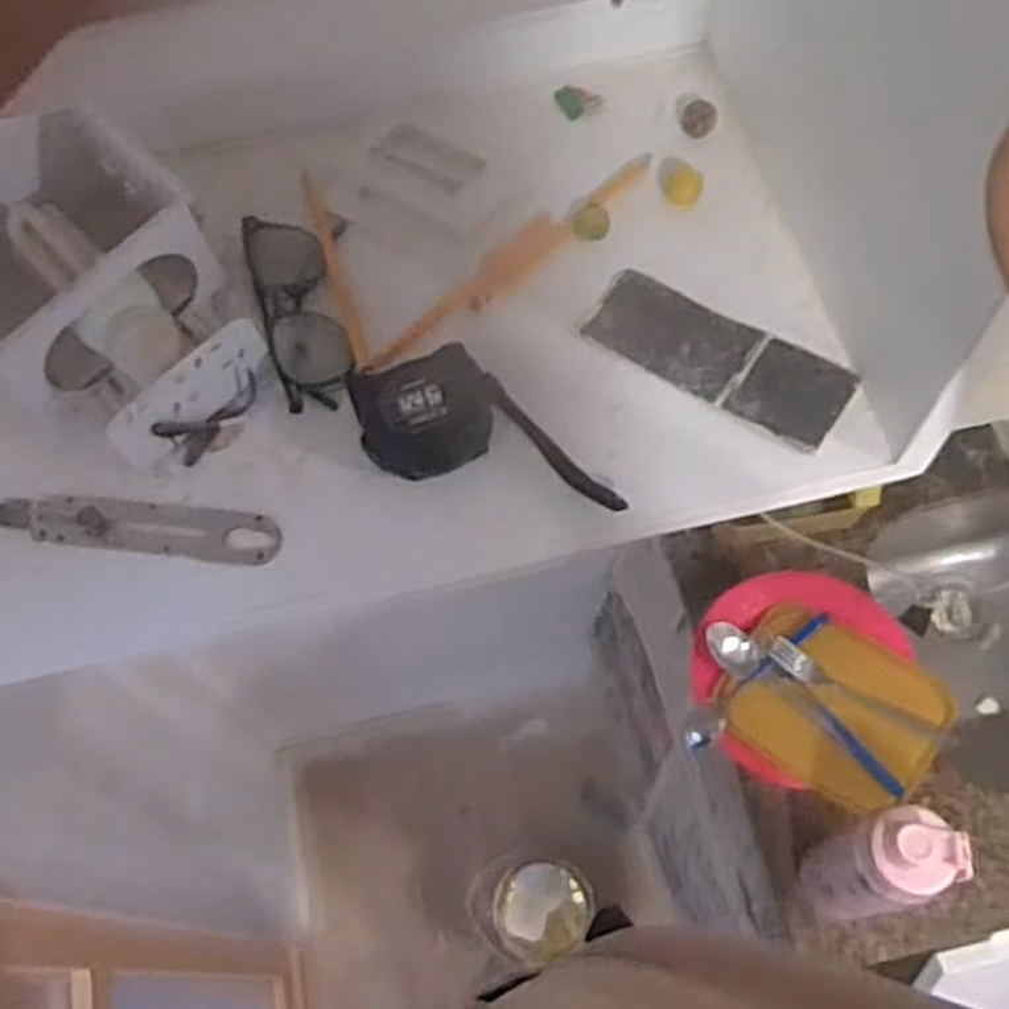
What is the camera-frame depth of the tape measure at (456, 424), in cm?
53.7
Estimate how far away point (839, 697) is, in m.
0.979
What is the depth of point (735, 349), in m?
0.561
